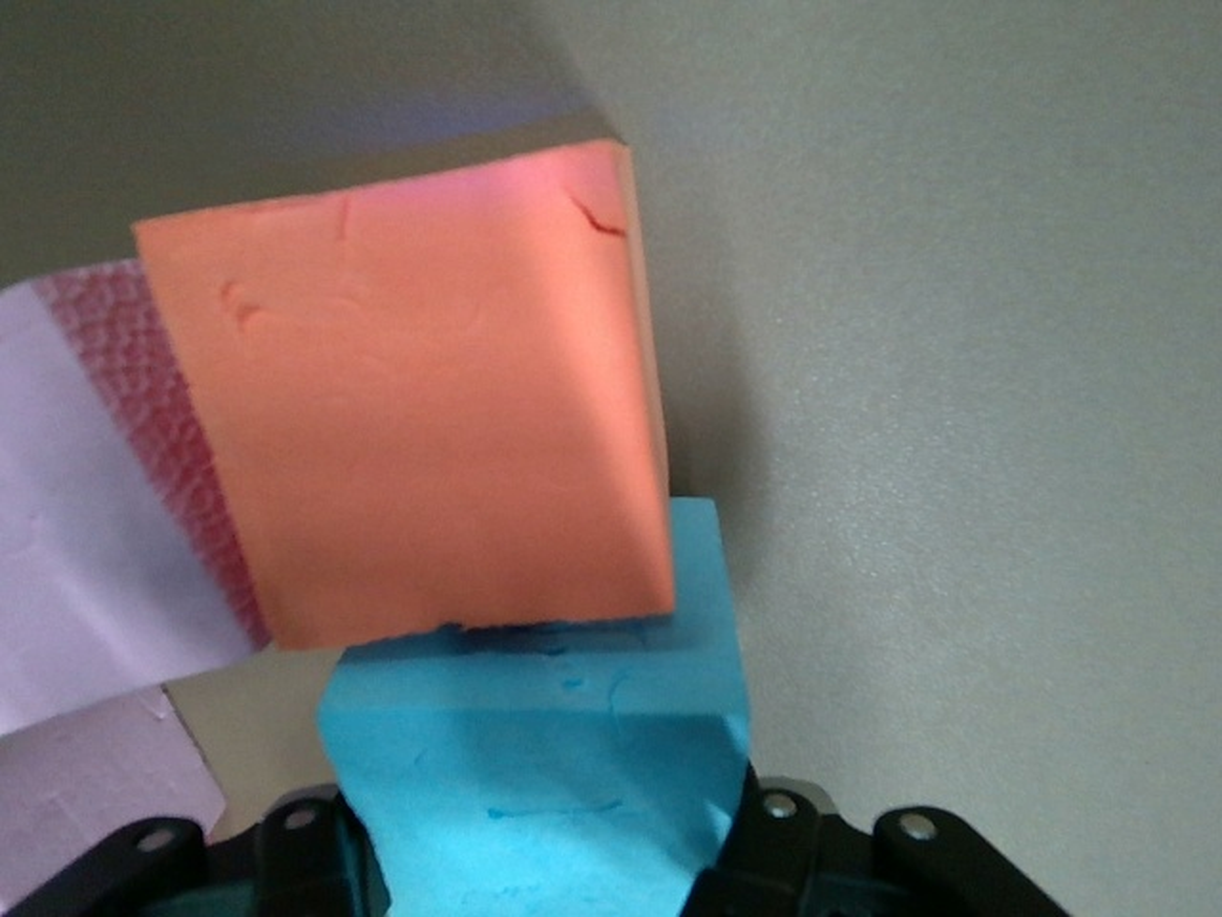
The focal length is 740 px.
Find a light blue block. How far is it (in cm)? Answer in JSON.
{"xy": [535, 747], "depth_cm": 9.9}
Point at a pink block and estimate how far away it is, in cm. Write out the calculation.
Pixel: (84, 516)
Edge pixels: (11, 286), (135, 688)
Apparent span = sqrt((135 - 11)**2 + (688 - 286)**2) = 421 px
Physical span ~ 5.9 cm
Distance from the camera = focal length * physical span / apparent span = 740 * 5.9 / 421 = 10.4 cm
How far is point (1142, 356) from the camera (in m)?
0.144
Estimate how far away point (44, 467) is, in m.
0.098
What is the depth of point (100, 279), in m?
0.099
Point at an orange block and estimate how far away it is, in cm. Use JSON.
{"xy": [411, 392], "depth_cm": 8.8}
